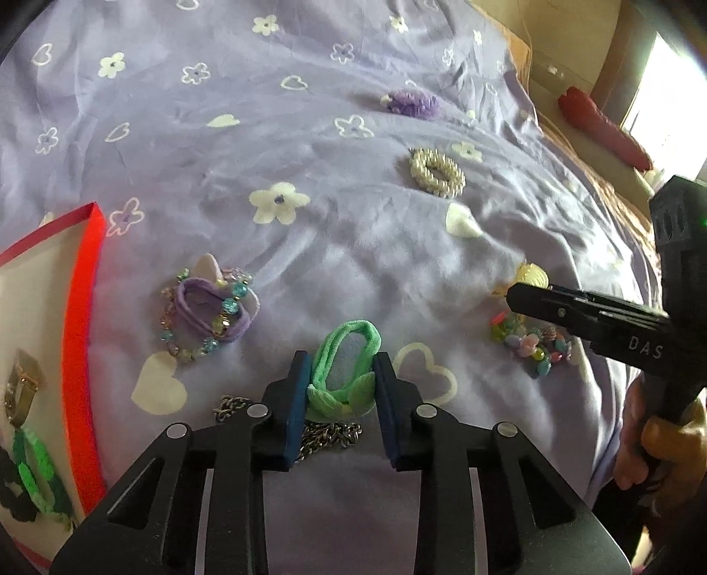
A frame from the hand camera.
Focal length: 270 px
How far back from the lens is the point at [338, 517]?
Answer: 91 mm
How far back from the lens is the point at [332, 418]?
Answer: 106 mm
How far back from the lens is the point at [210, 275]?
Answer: 141 mm
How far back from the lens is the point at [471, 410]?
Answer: 122 mm
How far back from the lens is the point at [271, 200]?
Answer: 188 mm
